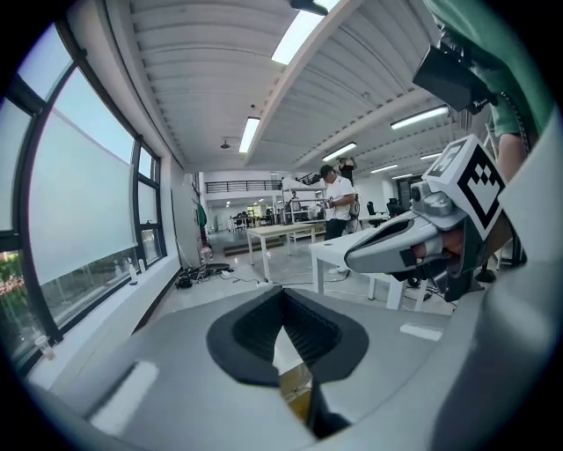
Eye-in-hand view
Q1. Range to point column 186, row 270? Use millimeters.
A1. 2235 millimeters.

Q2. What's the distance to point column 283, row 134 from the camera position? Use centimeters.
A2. 280.6 centimeters.

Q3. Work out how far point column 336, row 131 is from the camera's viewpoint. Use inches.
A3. 107.6 inches.

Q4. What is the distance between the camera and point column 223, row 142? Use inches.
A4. 108.3 inches.

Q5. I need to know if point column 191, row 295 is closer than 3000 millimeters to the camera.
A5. Yes.

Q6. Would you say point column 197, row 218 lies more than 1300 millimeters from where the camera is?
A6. Yes.

